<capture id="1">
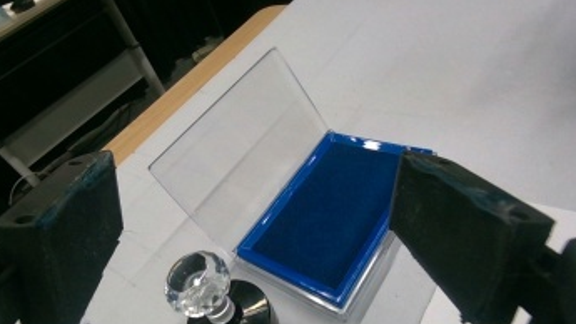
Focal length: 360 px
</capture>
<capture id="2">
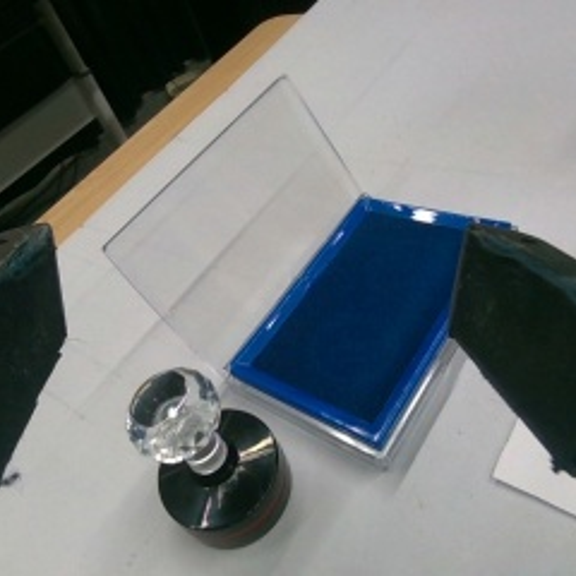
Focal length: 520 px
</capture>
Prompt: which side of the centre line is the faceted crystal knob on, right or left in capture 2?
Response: left

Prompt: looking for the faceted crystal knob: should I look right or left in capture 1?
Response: left

